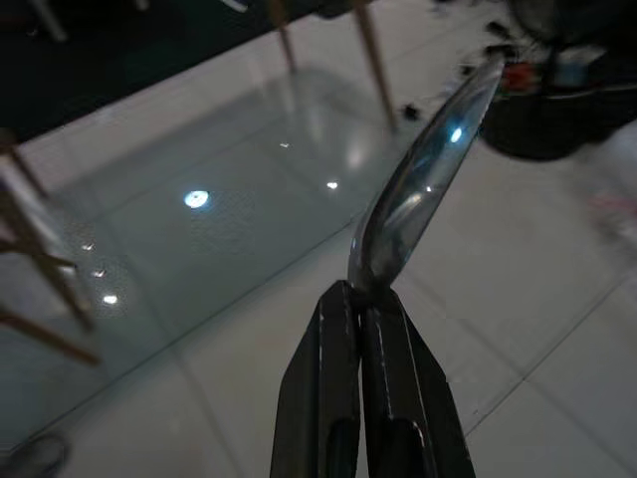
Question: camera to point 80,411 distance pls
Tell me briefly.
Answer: Close to 88.8 cm.

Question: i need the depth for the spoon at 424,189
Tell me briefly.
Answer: The camera is 10.5 cm from the spoon at 424,189.

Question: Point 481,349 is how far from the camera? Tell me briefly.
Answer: About 83.6 cm.

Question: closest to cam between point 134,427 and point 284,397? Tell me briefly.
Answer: Should be point 284,397.

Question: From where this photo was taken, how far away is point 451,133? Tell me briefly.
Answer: Depth: 11.1 cm.

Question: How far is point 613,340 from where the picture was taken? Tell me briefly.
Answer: Around 81.8 cm.

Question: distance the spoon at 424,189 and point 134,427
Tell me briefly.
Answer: approx 94.7 cm

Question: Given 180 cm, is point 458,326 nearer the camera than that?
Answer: Yes.

